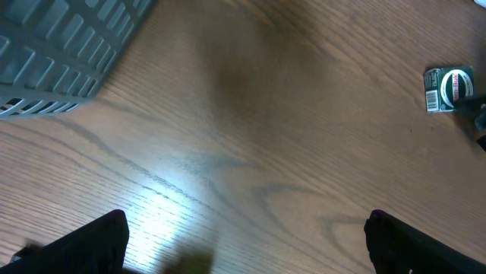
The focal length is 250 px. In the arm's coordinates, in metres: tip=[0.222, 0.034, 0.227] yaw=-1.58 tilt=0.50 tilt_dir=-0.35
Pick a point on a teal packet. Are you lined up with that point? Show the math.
Teal packet: pixel (448, 81)
Going straight down, the gripper lands at: (212, 164)
Error right in the image ≈ 0.338 m
Error up in the image ≈ 0.120 m
Image right, in the arm's axes = (cos(yaw), sin(yaw)) = (cos(-1.58), sin(-1.58)) = (-0.009, -1.000)
Image up, in the arm's axes = (-sin(yaw), cos(yaw)) = (1.000, -0.009)
Move = error right × image right + error up × image up = 0.338 × (-0.009, -1.000) + 0.120 × (1.000, -0.009) = (0.117, -0.339) m
New position = tip + move = (0.222, 0.034) + (0.117, -0.339) = (0.339, -0.305) m
Distance to move = √(0.117² + (-0.339)²) = 0.359 m
Lined up (within 0.02 m)? 0.359 ≥ 0.02, so no
